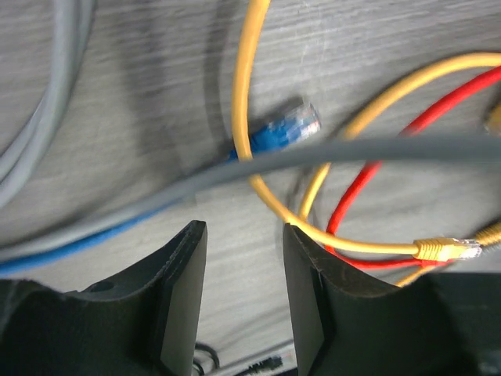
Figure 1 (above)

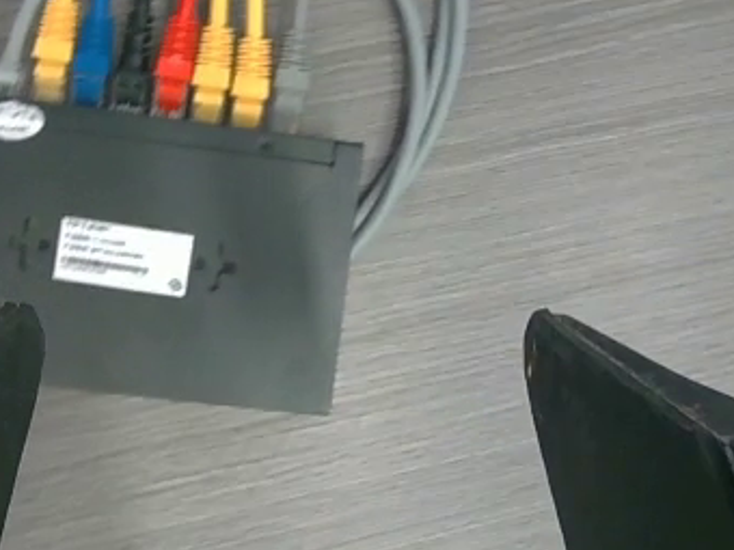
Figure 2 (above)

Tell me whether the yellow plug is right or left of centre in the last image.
Left.

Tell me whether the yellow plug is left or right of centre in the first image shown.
Right.

